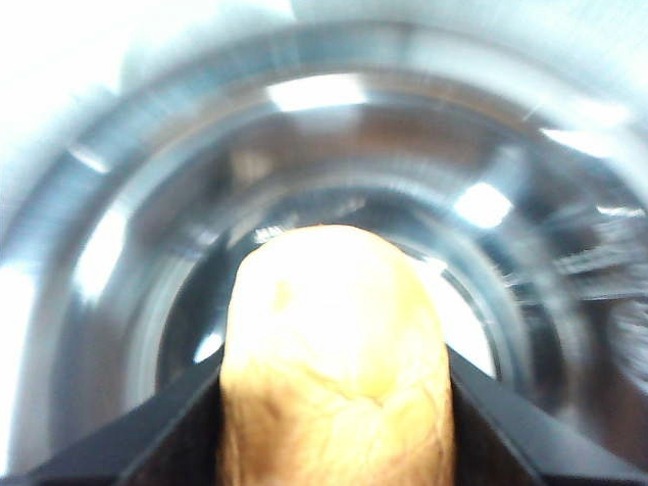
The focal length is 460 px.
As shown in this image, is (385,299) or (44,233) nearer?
(385,299)

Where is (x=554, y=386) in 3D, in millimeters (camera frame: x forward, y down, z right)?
(183, 57, 92)

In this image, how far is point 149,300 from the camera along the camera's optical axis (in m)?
0.184

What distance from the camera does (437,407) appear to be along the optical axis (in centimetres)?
8.4

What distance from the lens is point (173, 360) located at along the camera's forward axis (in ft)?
0.632

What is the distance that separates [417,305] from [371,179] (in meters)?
0.110

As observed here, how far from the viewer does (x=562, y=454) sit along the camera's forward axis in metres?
0.066

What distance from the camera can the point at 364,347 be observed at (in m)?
0.081

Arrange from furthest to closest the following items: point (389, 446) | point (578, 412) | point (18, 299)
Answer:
point (578, 412) > point (18, 299) > point (389, 446)

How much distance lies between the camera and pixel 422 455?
8.0 centimetres

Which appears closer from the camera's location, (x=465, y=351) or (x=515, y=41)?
(x=515, y=41)

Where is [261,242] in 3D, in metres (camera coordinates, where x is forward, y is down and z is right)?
(0.198, 0.000, -0.027)

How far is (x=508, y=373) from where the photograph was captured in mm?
200

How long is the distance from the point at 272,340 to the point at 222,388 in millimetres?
15

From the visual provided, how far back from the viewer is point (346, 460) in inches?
3.02

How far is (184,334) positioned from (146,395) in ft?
0.088

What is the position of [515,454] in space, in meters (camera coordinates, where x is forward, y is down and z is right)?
(0.067, 0.031, 0.028)

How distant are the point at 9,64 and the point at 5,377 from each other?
0.241 m

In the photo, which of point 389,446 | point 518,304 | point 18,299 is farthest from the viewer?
point 518,304

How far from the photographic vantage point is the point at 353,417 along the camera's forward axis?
7.9 centimetres

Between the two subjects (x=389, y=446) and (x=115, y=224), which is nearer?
(x=389, y=446)

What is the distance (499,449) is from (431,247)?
141 millimetres

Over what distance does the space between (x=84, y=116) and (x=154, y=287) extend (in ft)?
0.222
